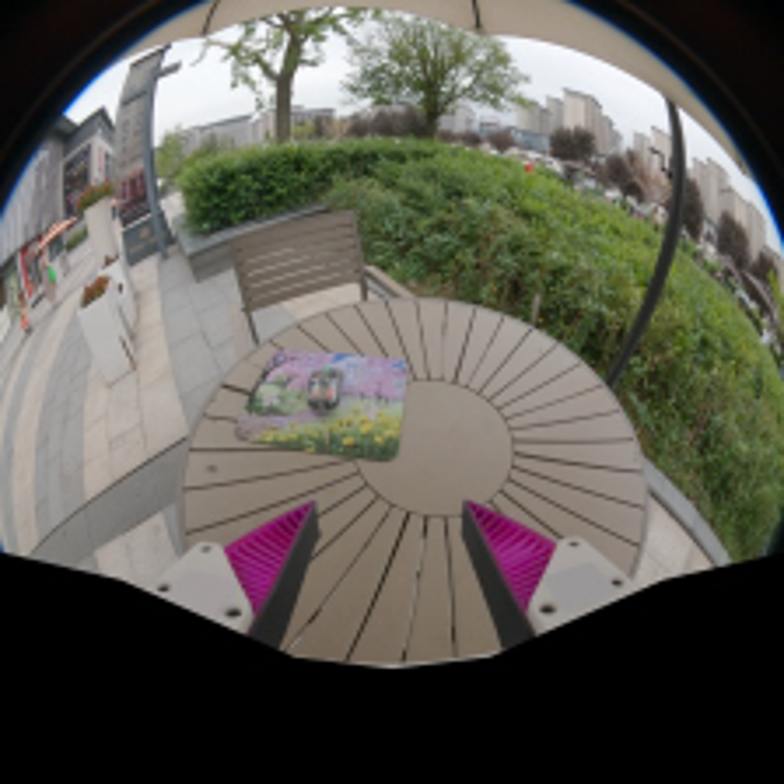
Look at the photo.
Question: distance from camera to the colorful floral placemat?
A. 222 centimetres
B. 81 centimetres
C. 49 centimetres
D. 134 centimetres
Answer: C.

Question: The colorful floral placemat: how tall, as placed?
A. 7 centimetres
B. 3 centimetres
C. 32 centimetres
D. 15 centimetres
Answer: B.

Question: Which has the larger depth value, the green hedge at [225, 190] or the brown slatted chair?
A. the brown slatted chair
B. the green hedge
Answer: B.

